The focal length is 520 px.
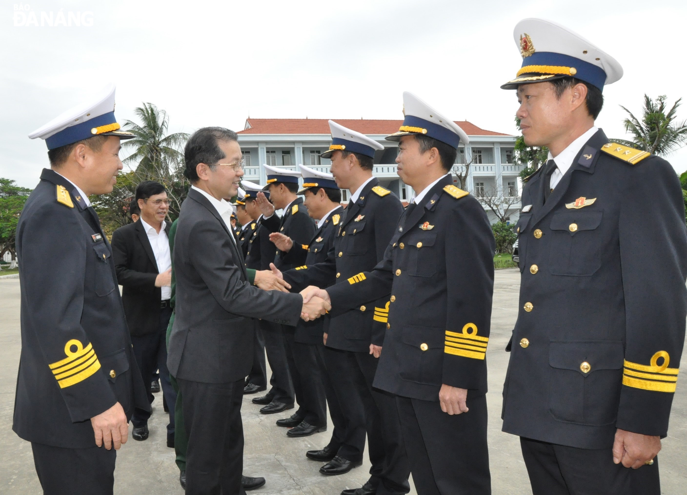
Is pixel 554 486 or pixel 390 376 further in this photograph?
pixel 390 376

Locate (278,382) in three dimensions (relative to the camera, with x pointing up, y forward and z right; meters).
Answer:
(-1.29, 4.97, -0.62)

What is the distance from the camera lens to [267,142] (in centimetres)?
3428

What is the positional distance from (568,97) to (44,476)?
2333 mm

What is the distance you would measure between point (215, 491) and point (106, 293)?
1164mm

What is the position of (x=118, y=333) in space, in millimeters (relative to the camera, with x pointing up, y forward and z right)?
(-349, 2123, -918)

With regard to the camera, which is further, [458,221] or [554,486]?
[458,221]

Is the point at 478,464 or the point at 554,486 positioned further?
the point at 478,464

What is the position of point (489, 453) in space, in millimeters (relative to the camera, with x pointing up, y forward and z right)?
(-1367, 3455, 968)

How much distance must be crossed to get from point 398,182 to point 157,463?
34.6 meters

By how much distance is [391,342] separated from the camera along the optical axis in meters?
2.52

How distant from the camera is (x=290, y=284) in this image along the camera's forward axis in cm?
397

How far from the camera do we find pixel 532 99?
1.89m

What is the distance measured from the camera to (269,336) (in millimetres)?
5125

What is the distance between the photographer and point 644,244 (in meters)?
1.53

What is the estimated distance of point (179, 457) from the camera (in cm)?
325

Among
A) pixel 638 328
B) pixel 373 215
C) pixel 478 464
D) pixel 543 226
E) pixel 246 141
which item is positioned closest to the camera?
pixel 638 328

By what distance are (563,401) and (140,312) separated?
349 cm

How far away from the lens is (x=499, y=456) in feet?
11.3

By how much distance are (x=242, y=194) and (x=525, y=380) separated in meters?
5.84

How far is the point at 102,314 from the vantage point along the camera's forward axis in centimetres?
205

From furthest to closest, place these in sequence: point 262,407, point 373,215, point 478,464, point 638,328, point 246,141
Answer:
point 246,141 > point 262,407 > point 373,215 > point 478,464 > point 638,328

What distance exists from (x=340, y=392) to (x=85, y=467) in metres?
1.91
